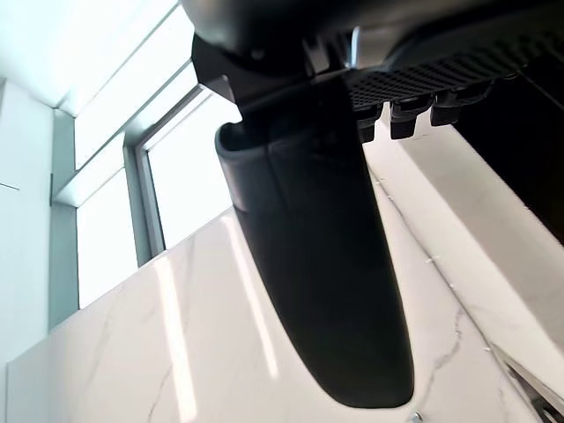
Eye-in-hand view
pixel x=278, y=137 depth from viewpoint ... 5 centimeters
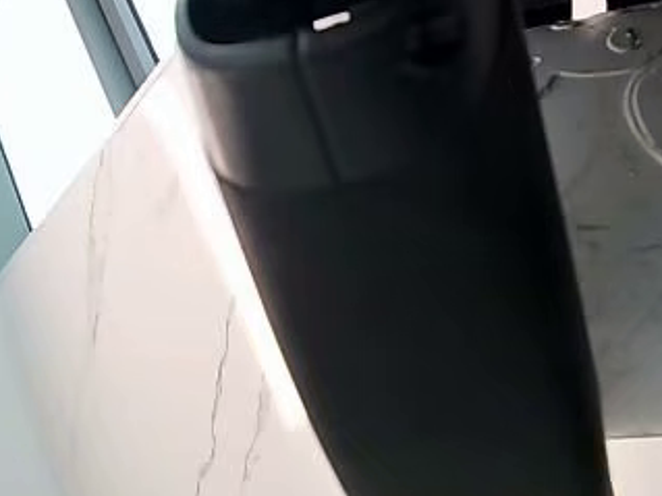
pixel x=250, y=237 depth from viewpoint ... 6 centimeters
